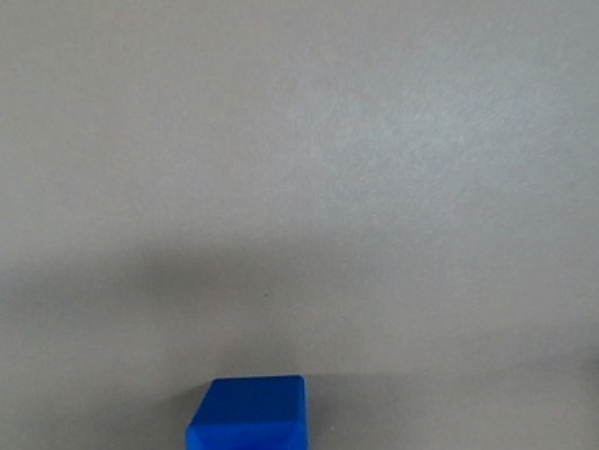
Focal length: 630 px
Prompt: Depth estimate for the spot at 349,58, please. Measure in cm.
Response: Roughly 30.0 cm

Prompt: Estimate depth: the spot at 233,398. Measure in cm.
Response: Roughly 27.5 cm

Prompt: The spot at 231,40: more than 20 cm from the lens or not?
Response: Yes

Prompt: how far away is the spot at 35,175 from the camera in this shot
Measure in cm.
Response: Roughly 30.3 cm

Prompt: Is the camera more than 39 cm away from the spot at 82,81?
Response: No

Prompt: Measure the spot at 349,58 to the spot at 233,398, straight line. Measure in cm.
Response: Roughly 16.5 cm

